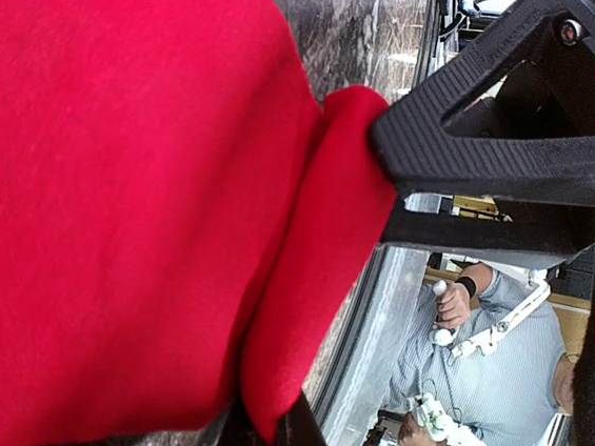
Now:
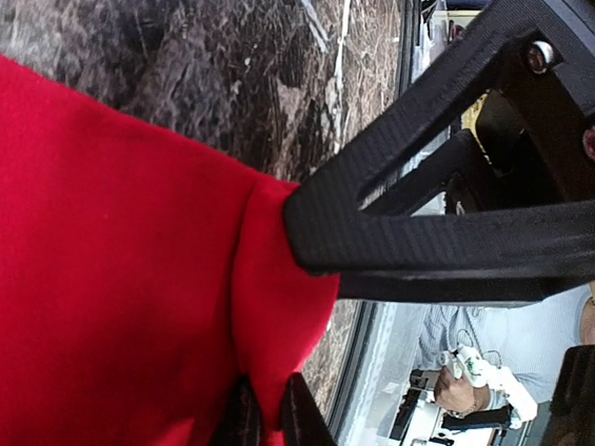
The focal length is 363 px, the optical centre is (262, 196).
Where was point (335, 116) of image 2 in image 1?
[368, 51]
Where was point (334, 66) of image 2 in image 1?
[372, 7]
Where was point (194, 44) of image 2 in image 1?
out of view
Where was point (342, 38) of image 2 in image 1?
out of view
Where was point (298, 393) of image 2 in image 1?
on the gripper
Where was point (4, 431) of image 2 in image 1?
on the gripper
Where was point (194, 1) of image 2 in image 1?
out of view
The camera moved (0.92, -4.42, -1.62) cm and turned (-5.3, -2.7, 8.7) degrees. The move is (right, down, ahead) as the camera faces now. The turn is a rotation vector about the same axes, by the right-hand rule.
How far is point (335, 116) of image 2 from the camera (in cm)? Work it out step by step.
Match in image 1: (368, 51)
Lens distortion: too large to triangulate
Depth by eye ≈ 14.2 cm
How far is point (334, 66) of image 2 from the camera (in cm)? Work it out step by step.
Match in image 1: (372, 7)
Lens distortion: too large to triangulate
Depth by eye ≈ 13.7 cm
